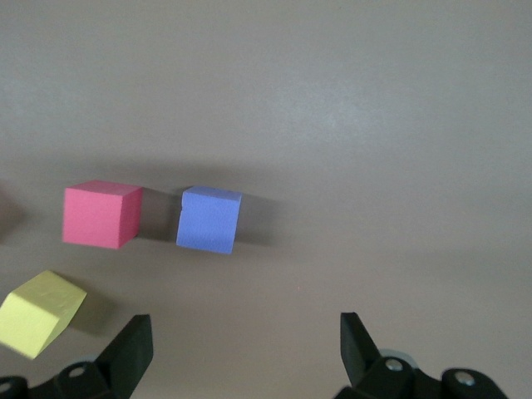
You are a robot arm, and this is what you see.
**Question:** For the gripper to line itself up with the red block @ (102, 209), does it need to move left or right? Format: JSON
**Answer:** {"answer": "left"}

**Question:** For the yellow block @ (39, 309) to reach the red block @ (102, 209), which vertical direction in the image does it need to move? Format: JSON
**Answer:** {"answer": "up"}

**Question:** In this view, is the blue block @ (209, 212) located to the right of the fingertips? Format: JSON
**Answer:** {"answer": false}

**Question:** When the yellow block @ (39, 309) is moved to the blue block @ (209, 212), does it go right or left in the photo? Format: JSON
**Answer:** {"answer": "right"}

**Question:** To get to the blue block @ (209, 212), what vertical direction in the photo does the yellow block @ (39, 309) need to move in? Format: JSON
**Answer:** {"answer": "up"}

